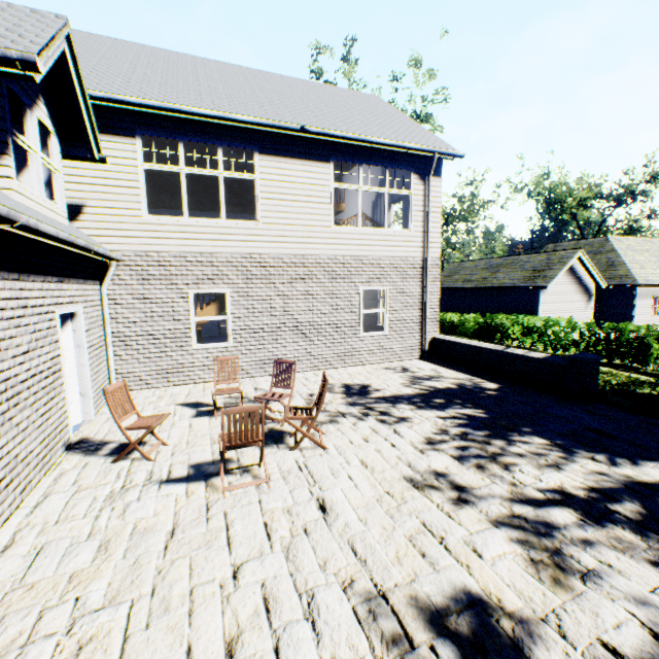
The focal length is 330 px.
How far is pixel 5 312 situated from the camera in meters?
3.91

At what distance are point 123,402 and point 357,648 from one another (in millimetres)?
4548

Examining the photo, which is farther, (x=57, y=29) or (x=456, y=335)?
(x=456, y=335)

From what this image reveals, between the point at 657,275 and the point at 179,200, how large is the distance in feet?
112

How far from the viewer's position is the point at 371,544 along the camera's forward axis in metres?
3.27

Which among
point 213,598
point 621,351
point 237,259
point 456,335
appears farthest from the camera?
point 456,335

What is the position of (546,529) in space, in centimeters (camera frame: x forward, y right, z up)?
(342, 225, -208)

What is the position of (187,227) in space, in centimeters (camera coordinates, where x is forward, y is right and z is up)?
(852, -366, 265)

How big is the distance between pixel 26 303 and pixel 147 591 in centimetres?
392

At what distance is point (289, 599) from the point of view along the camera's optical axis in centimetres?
270

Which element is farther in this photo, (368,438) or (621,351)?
(621,351)

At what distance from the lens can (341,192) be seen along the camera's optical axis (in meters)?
17.8

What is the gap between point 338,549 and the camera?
321 centimetres

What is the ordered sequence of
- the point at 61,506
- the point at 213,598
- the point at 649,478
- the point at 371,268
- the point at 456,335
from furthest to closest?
the point at 456,335, the point at 371,268, the point at 649,478, the point at 61,506, the point at 213,598

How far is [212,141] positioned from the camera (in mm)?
8500

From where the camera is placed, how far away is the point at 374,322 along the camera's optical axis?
15.7 meters

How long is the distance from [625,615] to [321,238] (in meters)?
9.17

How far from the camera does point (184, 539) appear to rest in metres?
3.38

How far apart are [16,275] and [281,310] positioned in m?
6.03

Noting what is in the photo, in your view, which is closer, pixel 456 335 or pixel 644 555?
pixel 644 555

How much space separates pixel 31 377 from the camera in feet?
14.4

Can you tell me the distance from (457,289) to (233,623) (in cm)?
2696

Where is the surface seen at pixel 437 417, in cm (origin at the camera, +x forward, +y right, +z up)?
(641, 209, -171)
